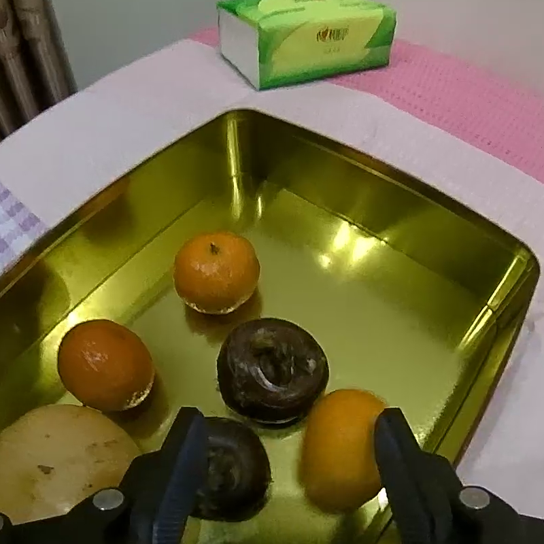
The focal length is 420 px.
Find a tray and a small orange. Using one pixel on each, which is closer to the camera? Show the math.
Tray: at (414, 293), depth ~ 19.6 cm
Small orange: at (217, 268), depth ~ 16.7 cm
Comparison: 16.7 < 19.6
Closer: small orange
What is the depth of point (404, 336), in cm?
18.3
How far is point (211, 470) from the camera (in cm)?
12.9
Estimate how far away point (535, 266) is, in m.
0.148
